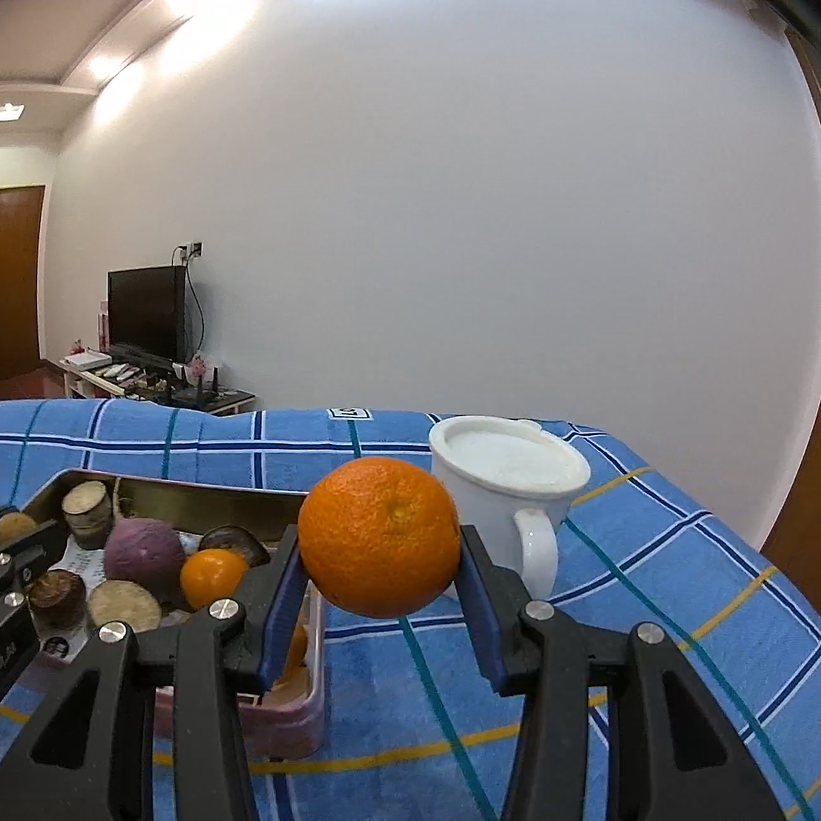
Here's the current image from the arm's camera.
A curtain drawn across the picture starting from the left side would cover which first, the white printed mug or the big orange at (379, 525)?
the big orange
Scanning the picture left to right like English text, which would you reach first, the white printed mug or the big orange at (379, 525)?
the big orange
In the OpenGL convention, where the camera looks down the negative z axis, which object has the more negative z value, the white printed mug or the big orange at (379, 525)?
the white printed mug
